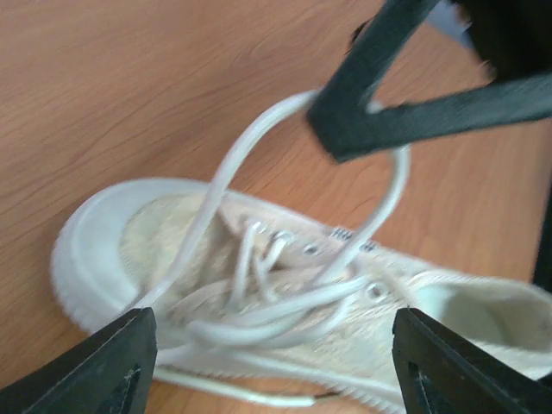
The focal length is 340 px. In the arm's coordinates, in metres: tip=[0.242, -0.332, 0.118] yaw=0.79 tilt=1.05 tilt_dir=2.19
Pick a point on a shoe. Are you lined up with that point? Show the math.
Shoe: at (257, 291)
Spot straight below the gripper: (233, 366)
Gap right in the image ~ 0.007 m
Gap up in the image ~ 0.030 m
Image right, in the arm's axes = (cos(yaw), sin(yaw)) = (cos(0.79), sin(0.79)) = (0.704, 0.710)
Image up, in the arm's axes = (-sin(yaw), cos(yaw)) = (-0.710, 0.704)
Move = gap right * image right + gap up * image up = 0.007 * (0.704, 0.710) + 0.030 * (-0.710, 0.704) = (-0.016, 0.026) m
New position = tip + move = (0.242, -0.332) + (-0.016, 0.026) = (0.226, -0.306) m
Length of the move = sqrt((-0.016)**2 + 0.026**2) = 0.031 m
Lined up (within 0.02 m)? 0.031 >= 0.02, so no
